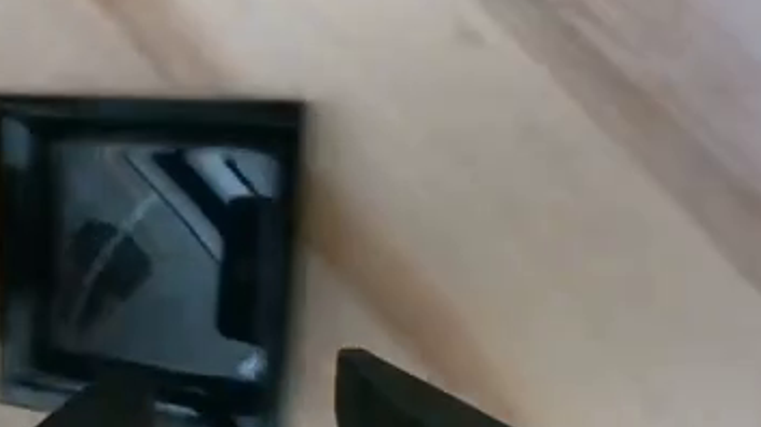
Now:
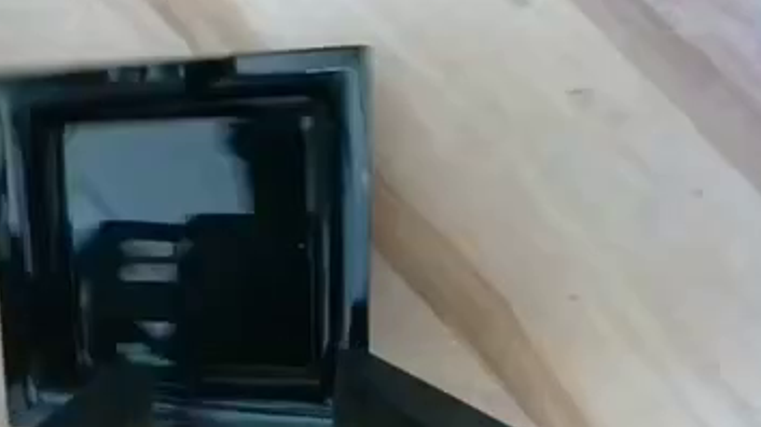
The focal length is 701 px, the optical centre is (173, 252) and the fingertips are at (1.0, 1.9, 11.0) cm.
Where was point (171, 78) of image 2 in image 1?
[138, 112]
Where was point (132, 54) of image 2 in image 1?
[113, 85]
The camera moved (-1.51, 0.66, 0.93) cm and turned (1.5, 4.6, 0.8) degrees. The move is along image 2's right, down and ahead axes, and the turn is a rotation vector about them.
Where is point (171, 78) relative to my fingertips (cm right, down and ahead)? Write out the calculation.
Same point in image 1: (138, 112)
Lens distortion: small
With the camera's turn undone = (138, 112) rotated by (-1.5, -4.6, -0.8) degrees = (80, 131)
Disparity in x = 80 - 171 = -91 px
Pixels from centre = 80 - 173 = -93 px
Depth = (focal length * move right - pixels from centre * move ahead) / disparity = (701 * (-1.51) - (-93) * 0.93) / (-91) = (-1058.51 - (-86.49)) / (-91) = -972.02 / (-91) = 10.7 cm
Right of the camera = (x - centre x) * depth / focal length = (171 - 173) * 10.7 / 701 = 0.0 cm
Down from the camera = (y - centre y) * depth / focal length = (78 - 252) * 10.7 / 701 = -2.7 cm
Offset = (right, down, depth) - fingertips = (0.0, -2.7, 10.7) - (1.0, 1.9, 11.0) = (-1.0, -4.6, -0.3) cm
Between the fingers? no
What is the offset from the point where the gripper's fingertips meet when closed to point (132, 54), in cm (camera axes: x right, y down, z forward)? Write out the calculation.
Same point in image 1: (113, 85)
Lens distortion: small
With the camera's turn undone = (113, 85) rotated by (-1.5, -4.6, -0.8) degrees = (54, 104)
Disparity in x = 54 - 132 = -78 px
Pixels from centre = 54 - 173 = -119 px
Depth = (focal length * move right - pixels from centre * move ahead) / disparity = (701 * (-1.51) - (-119) * 0.93) / (-78) = (-1058.51 - (-110.67)) / (-78) = -947.84 / (-78) = 12.2 cm
Right of the camera = (x - centre x) * depth / focal length = (132 - 173) * 12.2 / 701 = -0.7 cm
Down from the camera = (y - centre y) * depth / focal length = (54 - 252) * 12.2 / 701 = -3.4 cm
Offset = (right, down, depth) - fingertips = (-0.7, -3.4, 12.2) - (1.0, 1.9, 11.0) = (-1.7, -5.3, 1.2) cm
Between the fingers? no
